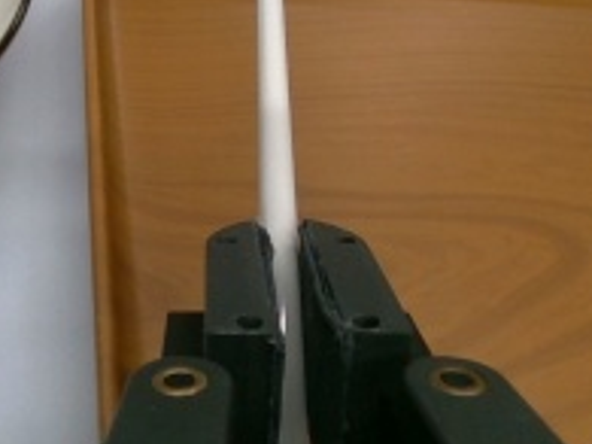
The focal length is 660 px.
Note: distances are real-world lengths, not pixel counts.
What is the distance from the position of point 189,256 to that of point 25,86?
0.066m

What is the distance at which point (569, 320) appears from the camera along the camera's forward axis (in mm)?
160

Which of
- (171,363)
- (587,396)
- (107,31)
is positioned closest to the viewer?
(171,363)

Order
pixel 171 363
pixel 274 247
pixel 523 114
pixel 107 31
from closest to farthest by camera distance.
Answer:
1. pixel 171 363
2. pixel 274 247
3. pixel 107 31
4. pixel 523 114

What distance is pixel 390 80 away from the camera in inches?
7.82

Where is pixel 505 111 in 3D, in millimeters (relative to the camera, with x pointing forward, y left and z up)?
(204, -61, 32)

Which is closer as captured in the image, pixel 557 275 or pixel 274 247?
pixel 274 247

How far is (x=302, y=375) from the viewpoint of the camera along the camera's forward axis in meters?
0.092

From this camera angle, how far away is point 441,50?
215mm

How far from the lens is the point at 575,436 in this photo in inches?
5.57

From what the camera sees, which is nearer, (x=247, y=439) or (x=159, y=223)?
(x=247, y=439)

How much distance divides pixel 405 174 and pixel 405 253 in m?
0.026

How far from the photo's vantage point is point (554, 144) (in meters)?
0.200

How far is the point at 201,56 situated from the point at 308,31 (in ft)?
0.123

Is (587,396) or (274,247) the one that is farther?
(587,396)

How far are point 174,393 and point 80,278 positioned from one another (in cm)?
7.5

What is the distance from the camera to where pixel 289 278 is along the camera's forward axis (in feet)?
0.329

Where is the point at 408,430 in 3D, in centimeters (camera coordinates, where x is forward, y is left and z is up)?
(7.2, -1.2, -2.2)

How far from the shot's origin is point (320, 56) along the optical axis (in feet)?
0.646

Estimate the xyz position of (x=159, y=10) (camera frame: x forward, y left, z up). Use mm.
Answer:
(190, 40, 61)

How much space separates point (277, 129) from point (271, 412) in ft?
0.210

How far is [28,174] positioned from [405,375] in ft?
0.351

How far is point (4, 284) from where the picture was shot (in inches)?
5.05
